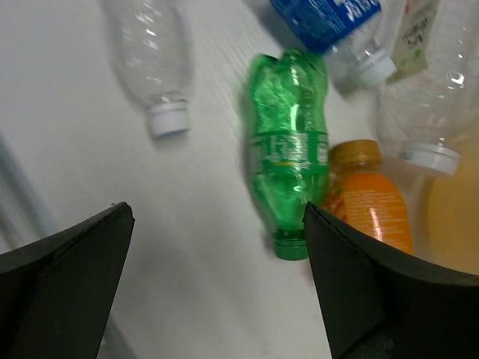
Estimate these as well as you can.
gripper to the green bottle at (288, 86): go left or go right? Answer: To bring the tool in line with the green bottle at (288, 86), nudge it right.
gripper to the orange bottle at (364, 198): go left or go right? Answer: To bring the tool in line with the orange bottle at (364, 198), nudge it right.
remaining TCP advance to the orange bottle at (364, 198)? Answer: Depth-wise, along the approach, the orange bottle at (364, 198) lies in front of the fingers by 5.2 centimeters.
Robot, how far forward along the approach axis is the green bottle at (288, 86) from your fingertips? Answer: For the fingertips to be even with the green bottle at (288, 86), the arm must advance 11.9 centimeters.
